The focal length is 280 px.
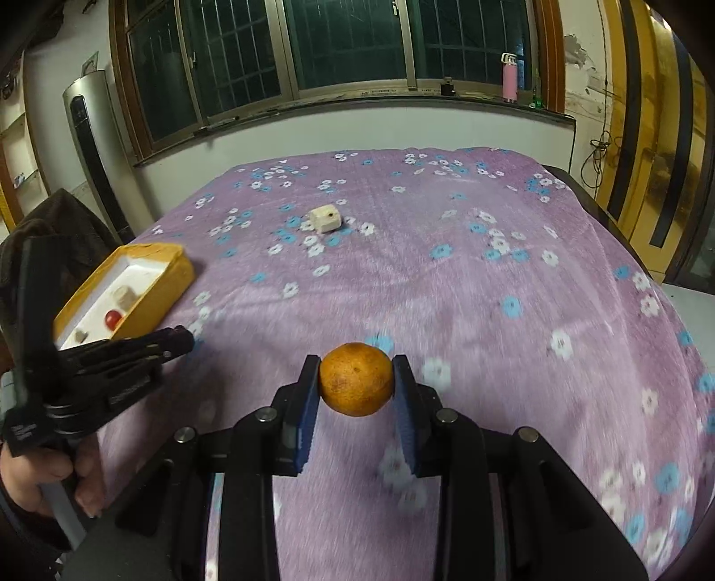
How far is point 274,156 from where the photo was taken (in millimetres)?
1251

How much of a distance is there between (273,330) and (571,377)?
24.3 centimetres

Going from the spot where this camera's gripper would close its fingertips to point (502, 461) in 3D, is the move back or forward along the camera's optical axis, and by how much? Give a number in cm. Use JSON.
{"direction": "back", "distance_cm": 7.0}

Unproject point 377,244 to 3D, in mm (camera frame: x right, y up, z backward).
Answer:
(26, 55, -296)

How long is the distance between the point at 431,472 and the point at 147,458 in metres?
0.21

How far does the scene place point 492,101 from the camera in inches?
31.82

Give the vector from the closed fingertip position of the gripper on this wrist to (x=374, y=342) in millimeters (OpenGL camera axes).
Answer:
(14, 0, -77)

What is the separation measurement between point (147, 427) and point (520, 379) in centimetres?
29.4

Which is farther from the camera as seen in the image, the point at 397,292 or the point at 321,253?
the point at 321,253

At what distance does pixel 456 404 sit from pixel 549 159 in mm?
1296

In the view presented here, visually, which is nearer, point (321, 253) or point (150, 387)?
point (150, 387)

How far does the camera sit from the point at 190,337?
0.20m

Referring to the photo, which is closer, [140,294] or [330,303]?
[330,303]

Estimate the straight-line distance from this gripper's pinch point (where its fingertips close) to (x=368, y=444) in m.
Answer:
0.06

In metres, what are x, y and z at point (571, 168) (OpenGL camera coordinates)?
(1.017, 0.589, -0.884)

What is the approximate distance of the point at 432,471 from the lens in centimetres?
6.3

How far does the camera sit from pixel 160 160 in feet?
4.43

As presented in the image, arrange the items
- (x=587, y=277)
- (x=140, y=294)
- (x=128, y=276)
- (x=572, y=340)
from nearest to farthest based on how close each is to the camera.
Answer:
(x=572, y=340) → (x=587, y=277) → (x=140, y=294) → (x=128, y=276)

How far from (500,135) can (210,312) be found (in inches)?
48.74

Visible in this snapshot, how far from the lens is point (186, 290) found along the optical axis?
28.8 centimetres

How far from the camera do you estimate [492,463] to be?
59 mm

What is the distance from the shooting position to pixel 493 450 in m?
0.06

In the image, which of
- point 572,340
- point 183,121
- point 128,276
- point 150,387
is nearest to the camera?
point 150,387

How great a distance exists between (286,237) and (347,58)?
4.020ft

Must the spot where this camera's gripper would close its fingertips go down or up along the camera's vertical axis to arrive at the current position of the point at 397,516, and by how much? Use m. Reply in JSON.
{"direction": "down", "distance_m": 0.087}

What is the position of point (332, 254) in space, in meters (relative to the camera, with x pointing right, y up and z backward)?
(-0.023, 0.043, -0.294)

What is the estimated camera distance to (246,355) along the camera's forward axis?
21.1 cm
